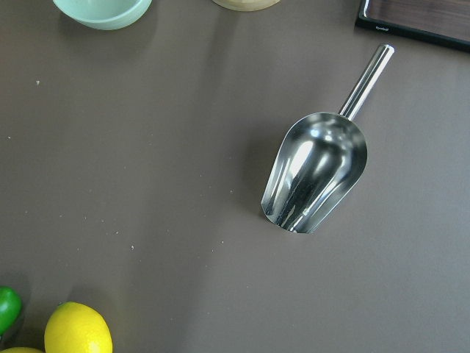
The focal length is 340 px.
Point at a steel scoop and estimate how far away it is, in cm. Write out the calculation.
Location: (316, 173)
Edge pixels: (286, 229), (375, 50)
Apparent size = sqrt((375 - 286)**2 + (229 - 50)**2) = 200 px
Actual size ~ 26.0 cm
Distance from the camera = focal length * actual size / apparent size = 340 * 26.0 / 200 = 44.2 cm
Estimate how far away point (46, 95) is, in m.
0.454
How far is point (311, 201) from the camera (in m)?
0.404
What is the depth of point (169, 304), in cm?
42.0
